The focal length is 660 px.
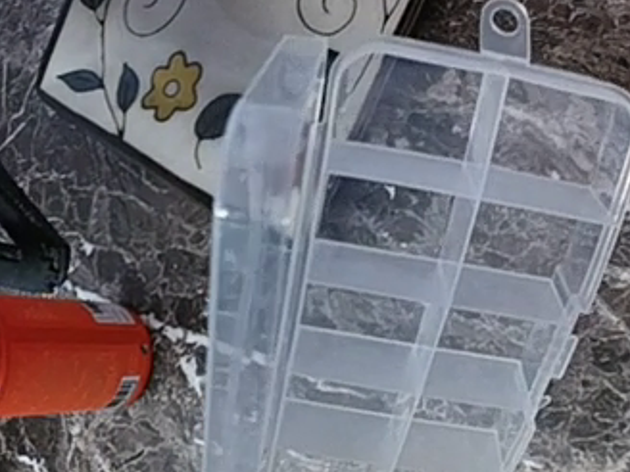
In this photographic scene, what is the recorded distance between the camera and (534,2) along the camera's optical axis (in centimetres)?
22.5

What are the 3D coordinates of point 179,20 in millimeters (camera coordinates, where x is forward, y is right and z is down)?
(303, -64, -105)

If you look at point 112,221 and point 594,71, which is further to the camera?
point 112,221

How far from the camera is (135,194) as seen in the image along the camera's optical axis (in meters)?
0.320

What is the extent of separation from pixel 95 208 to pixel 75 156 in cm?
3.6

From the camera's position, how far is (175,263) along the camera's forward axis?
11.88 inches

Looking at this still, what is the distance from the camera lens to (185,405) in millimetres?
289

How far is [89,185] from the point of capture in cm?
33.9

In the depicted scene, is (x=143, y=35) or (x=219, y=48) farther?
(x=143, y=35)

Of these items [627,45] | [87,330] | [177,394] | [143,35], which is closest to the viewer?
[627,45]

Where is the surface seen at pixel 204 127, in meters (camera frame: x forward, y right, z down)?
(0.284, -0.048, -0.048)

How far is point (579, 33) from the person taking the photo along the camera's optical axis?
21.6cm

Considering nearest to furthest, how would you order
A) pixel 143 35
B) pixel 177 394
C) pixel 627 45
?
1. pixel 627 45
2. pixel 177 394
3. pixel 143 35

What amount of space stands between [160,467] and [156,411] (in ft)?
0.090

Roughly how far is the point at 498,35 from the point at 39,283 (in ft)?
0.589

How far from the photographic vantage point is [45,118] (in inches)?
14.45

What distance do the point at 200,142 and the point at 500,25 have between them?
135 mm

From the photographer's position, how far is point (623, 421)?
0.197 metres

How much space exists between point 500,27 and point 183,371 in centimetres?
19.9

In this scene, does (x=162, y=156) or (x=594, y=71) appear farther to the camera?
(x=162, y=156)

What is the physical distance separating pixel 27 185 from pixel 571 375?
315 mm

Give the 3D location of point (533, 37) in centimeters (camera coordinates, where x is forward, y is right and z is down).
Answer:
(22.5, 8.1, -7.1)

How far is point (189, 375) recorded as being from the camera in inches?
11.42
